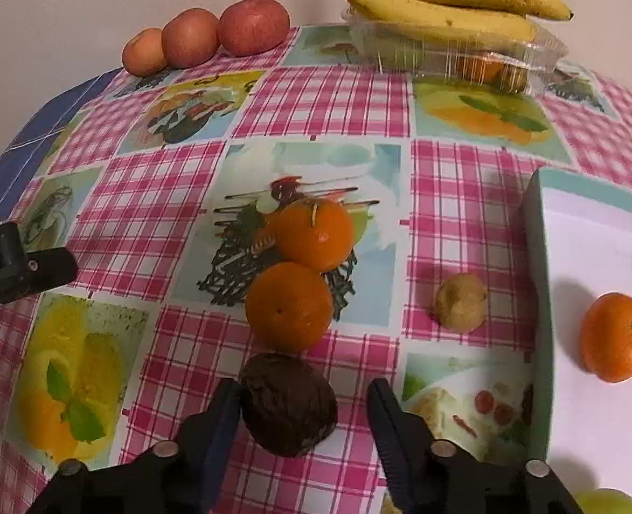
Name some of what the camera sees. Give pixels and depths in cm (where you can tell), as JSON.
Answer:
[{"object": "dark wrinkled fruit", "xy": [288, 410], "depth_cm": 10.4}, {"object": "clear plastic box", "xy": [463, 57]}, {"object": "white tray", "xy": [546, 308], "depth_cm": 10.8}, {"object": "small brown fruit", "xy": [460, 302], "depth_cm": 12.3}]

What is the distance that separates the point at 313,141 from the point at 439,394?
16.6cm

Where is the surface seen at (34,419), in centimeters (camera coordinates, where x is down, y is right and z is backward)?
(9.8, -18.2, -13.5)

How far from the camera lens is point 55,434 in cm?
13.0

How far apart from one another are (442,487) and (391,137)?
0.192 meters

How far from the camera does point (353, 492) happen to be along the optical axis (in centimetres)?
10.7

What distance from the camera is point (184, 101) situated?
0.275 meters

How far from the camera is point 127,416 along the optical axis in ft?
0.439

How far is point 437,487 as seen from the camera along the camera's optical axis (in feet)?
0.198

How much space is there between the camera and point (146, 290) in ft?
0.565

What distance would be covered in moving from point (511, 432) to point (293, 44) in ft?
1.299

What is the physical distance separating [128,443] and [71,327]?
0.298 feet

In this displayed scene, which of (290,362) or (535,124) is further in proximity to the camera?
(535,124)

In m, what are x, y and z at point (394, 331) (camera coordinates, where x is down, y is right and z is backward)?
(0.032, 0.035, -0.141)

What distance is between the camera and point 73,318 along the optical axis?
0.171m

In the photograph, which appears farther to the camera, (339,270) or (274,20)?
(274,20)

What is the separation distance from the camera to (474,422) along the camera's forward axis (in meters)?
0.115

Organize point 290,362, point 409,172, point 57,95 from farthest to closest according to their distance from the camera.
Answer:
point 57,95 → point 409,172 → point 290,362
